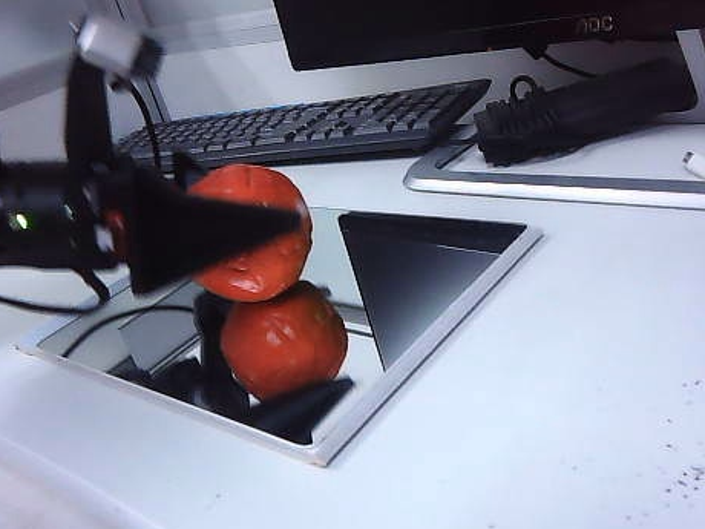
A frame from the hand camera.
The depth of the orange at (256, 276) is 361 mm.
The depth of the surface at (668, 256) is 345 mm.
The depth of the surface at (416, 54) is 522 mm.
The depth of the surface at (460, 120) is 615 mm.
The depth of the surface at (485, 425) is 271 mm.
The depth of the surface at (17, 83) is 884 mm.
